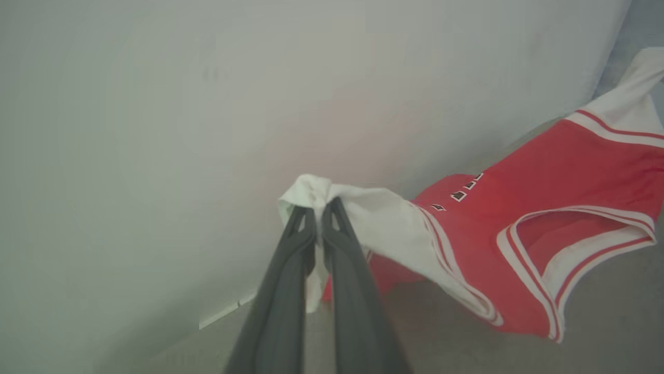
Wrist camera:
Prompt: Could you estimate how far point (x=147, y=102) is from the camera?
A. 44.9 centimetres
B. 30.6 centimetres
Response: B

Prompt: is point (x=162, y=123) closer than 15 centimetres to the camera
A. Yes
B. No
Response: B

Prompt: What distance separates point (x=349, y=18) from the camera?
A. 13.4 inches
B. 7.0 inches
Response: A

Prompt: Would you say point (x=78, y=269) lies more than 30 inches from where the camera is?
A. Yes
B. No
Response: B

